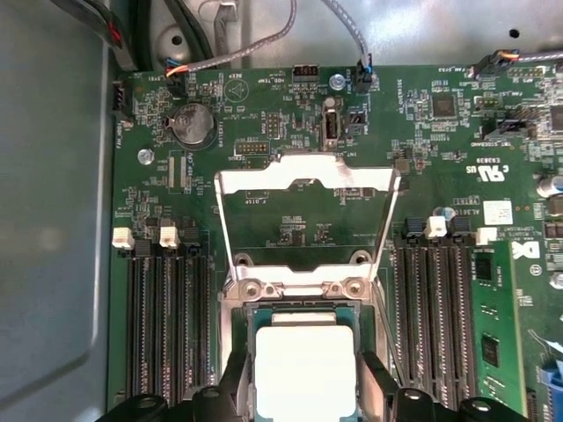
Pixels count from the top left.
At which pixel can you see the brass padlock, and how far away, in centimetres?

No brass padlock in this image.

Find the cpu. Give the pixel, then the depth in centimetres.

x=304, y=364, 15.3cm

